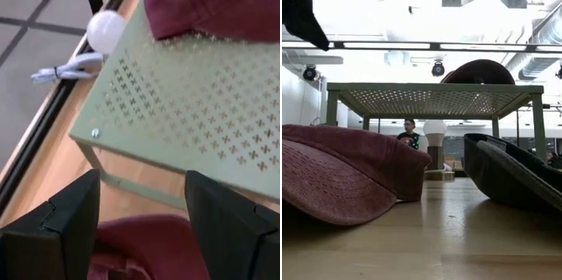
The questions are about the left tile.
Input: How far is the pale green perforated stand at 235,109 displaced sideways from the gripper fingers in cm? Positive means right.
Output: +9.5
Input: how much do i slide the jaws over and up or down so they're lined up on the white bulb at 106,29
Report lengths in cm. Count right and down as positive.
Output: -2.9, -8.3
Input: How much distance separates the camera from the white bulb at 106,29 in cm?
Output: 33.4
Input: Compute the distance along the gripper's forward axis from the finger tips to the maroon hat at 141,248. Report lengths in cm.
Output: 14.9
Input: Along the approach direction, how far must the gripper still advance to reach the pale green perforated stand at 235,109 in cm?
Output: 13.1
